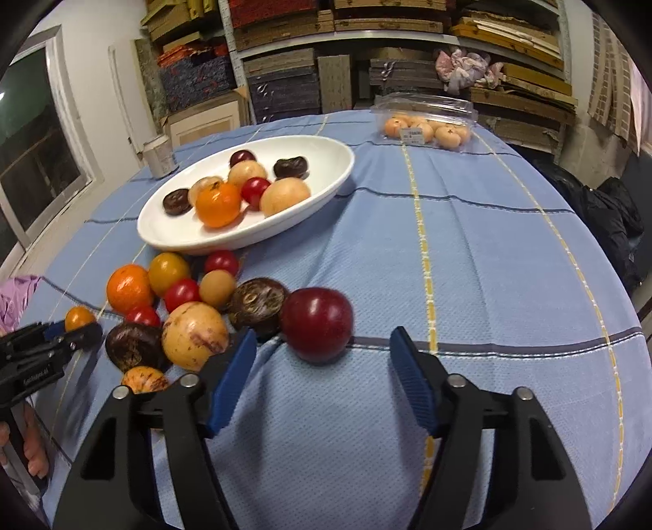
Question: Quick one: in the image, is the white oval plate located at <331, 159> down or up from the bright red fruit located at <184, 291>?
Answer: Up.

Question: Keeping the white oval plate located at <331, 159> where it is, which way must the bright red fruit located at <184, 291> be moved to reach it, right or left?
Answer: Right.

Question: Measured from the white oval plate located at <331, 159>, is the dark red apple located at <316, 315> up or down in the camera frame?
Answer: Down.

Question: Which way across the photo must the dark red apple be dragged so that it reaches the bright red fruit located at <184, 291>? Answer right or left.
Answer: Left.

Question: Does the dark red apple come in wider than 0.6 inches? Write 1 for yes and 0 for no.
Answer: 1

